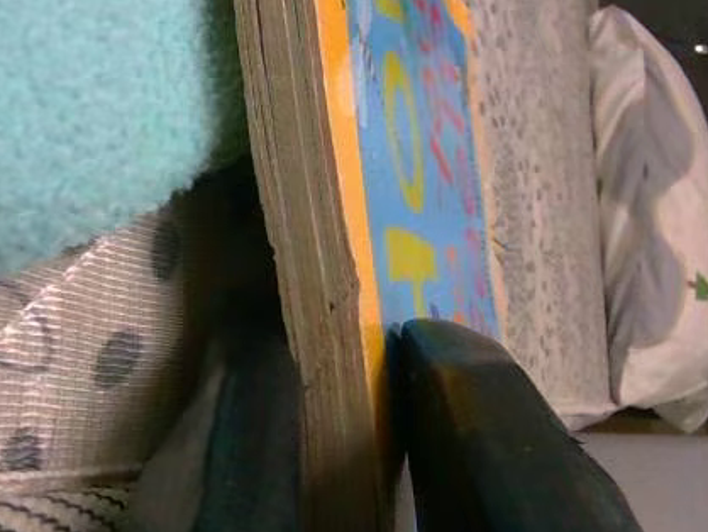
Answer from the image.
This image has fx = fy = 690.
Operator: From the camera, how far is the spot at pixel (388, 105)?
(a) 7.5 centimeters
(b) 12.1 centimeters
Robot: b
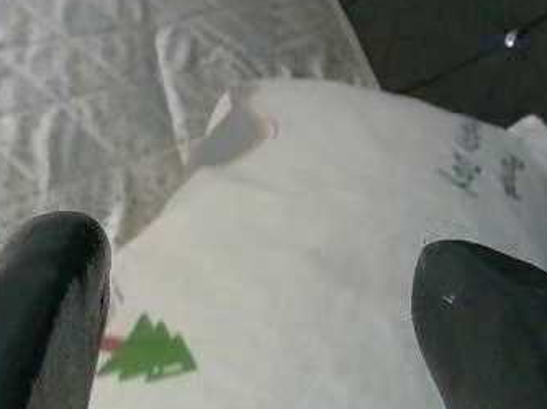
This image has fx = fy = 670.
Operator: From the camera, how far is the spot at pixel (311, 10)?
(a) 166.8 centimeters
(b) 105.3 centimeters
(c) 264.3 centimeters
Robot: b
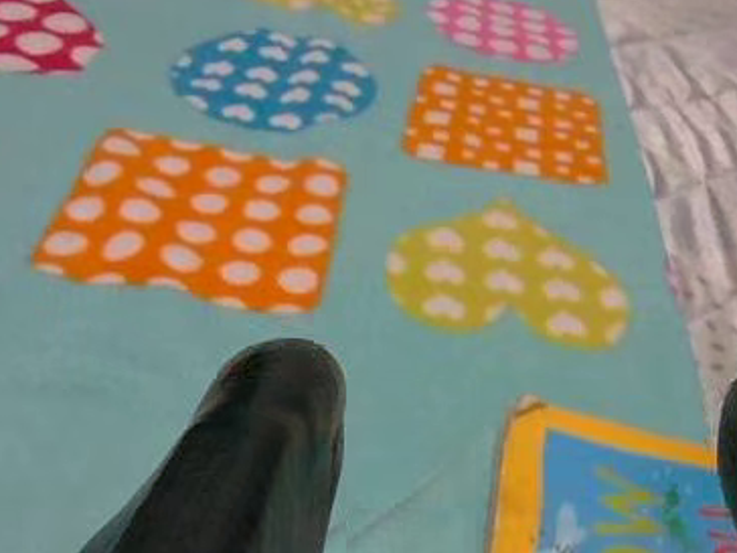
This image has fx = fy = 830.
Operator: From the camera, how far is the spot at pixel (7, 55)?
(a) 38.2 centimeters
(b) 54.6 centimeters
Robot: b
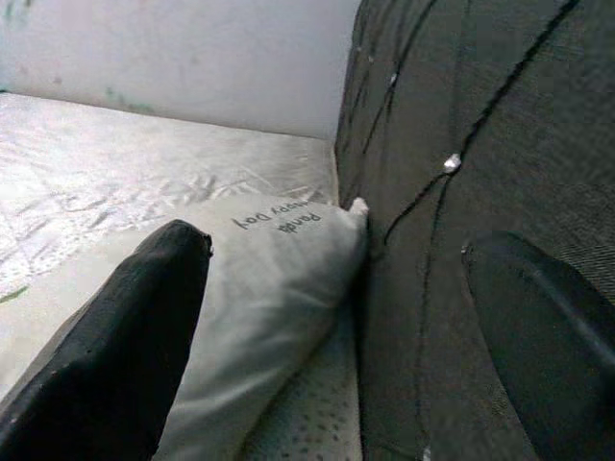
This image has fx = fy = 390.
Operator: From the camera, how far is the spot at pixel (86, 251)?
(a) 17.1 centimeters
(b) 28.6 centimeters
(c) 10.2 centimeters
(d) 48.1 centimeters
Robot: d
